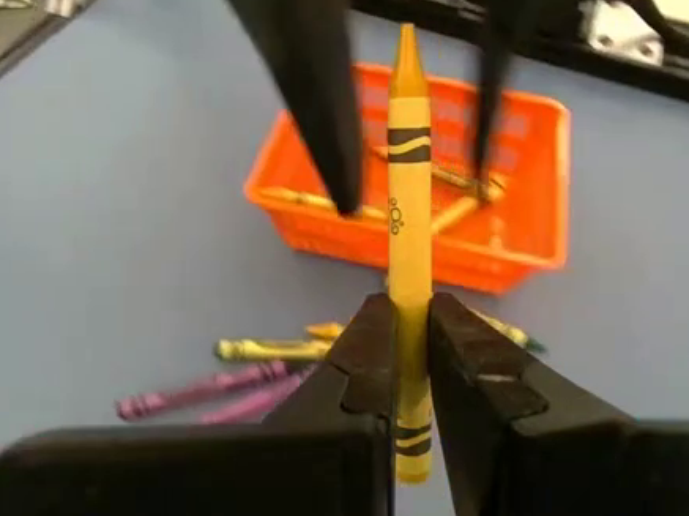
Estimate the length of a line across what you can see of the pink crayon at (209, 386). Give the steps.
Real span ≈ 8.3 cm
Edge pixels: (117, 412), (290, 365)
Span in pixels = √((290 - 117)² + (412 - 365)²) = 179 px
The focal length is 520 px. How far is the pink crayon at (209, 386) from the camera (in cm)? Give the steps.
Distance from the camera = focal length × real span / span in pixels = 520 × 8.3 / 179 = 24.1 cm
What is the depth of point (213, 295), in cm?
28.0
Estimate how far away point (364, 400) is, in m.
0.064
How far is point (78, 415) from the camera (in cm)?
24.2
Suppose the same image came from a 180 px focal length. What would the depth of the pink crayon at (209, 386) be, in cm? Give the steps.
Distance from the camera = focal length × real span / span in pixels = 180 × 8.3 / 179 = 8.3 cm
